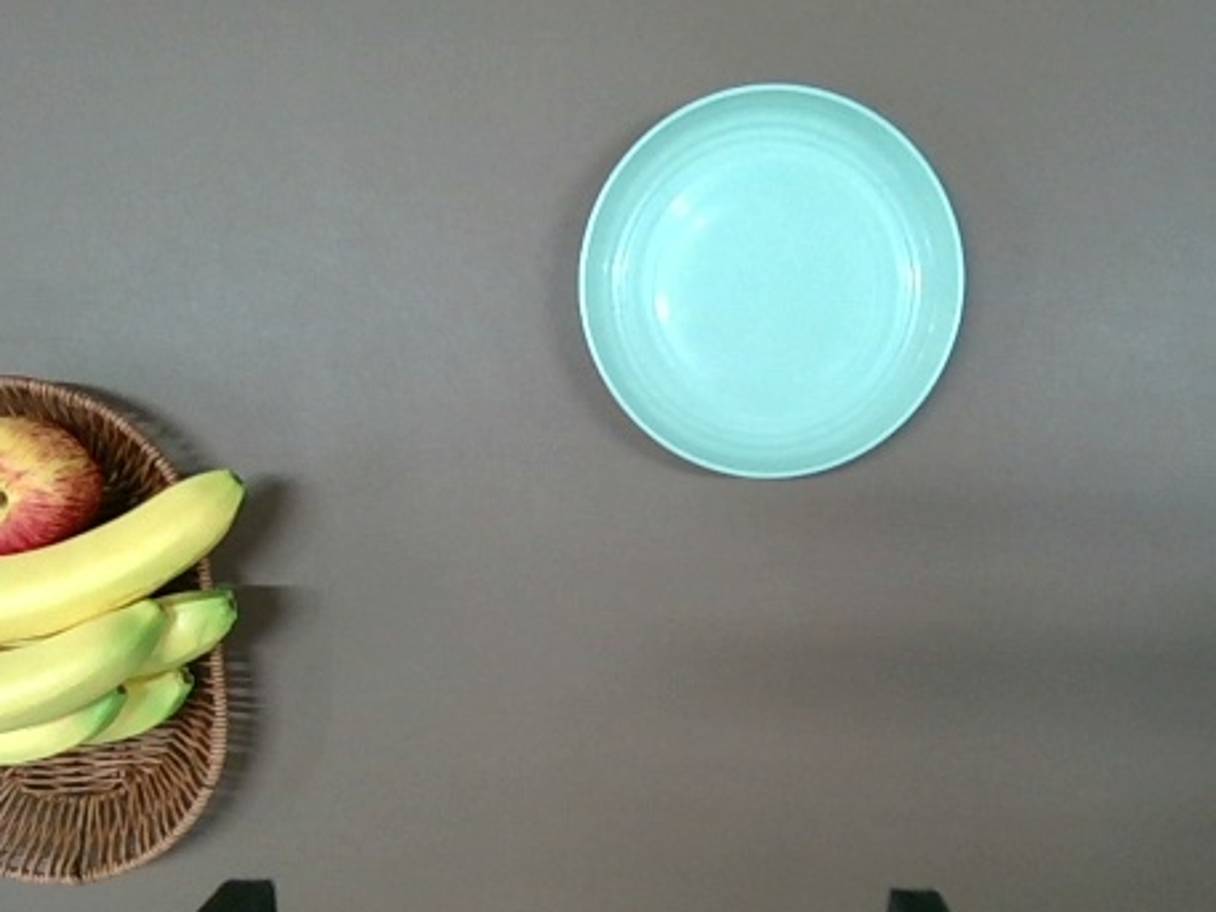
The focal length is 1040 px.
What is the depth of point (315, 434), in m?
0.56
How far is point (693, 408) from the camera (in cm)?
55.5
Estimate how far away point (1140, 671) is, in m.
0.59
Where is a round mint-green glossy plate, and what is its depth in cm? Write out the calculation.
Location: (775, 272)
Edges: (772, 86), (772, 477)
Size in the image = 477 − 86 = 391 px
Physical size ≈ 19.7 cm
Distance = focal length × physical size ÷ size in the image = 1040 × 19.7 ÷ 391 = 52.4 cm
